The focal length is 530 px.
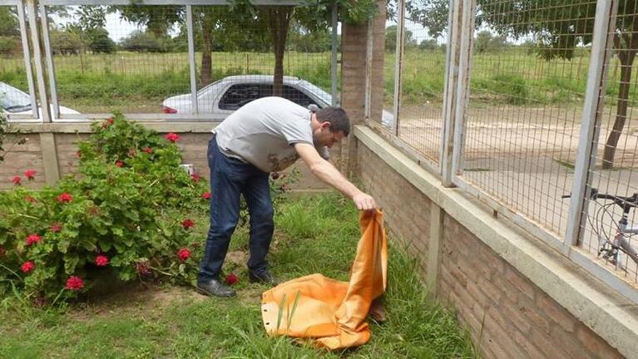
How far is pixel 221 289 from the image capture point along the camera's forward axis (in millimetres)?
4035

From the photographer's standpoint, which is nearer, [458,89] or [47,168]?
[458,89]

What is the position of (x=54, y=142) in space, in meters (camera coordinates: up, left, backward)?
(0.47, 3.35, -6.70)

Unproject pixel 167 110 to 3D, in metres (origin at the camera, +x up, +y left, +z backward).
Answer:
(0.90, 1.96, -6.86)

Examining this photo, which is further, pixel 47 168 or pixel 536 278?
pixel 47 168

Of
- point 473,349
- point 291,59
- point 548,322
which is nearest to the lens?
point 548,322

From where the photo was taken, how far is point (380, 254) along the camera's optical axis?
3.38 meters

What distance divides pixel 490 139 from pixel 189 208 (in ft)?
12.3

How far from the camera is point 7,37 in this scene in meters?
6.54

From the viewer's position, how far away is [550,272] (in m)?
2.22

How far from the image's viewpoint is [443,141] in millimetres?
3514

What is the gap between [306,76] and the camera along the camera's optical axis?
680 centimetres

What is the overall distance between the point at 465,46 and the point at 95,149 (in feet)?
15.0

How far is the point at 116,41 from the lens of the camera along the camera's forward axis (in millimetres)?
6613

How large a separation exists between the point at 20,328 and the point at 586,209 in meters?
3.51

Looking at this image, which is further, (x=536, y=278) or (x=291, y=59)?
(x=291, y=59)

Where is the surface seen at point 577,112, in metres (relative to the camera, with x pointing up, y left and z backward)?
(0.29, -1.13, -2.32)

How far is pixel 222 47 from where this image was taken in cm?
666

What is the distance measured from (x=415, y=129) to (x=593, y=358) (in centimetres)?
273

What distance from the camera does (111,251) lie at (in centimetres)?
389

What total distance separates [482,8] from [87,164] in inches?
134

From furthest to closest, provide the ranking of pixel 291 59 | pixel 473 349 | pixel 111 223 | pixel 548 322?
pixel 291 59
pixel 111 223
pixel 473 349
pixel 548 322

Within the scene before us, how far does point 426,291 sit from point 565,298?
1.60m
